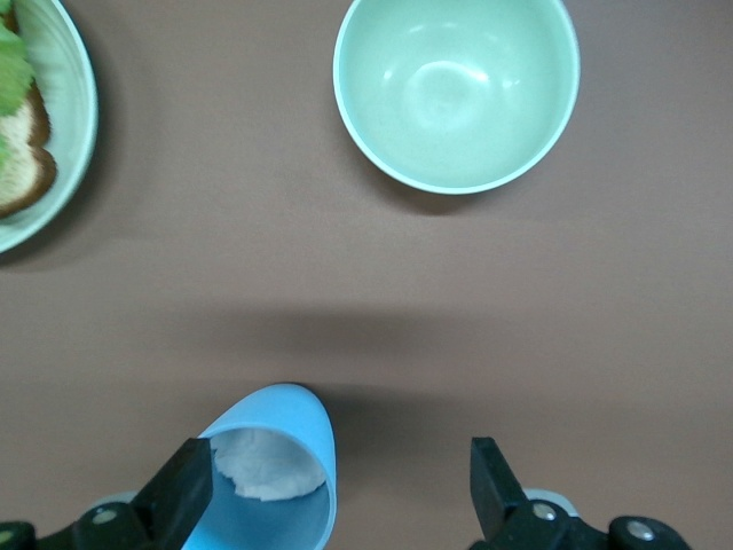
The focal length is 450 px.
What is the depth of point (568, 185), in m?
0.30
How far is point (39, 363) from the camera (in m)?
0.30
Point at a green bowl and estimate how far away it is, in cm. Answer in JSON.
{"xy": [456, 92], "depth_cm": 28.3}
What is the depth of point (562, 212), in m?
0.30
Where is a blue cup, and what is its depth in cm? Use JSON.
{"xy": [235, 521], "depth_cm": 24.7}
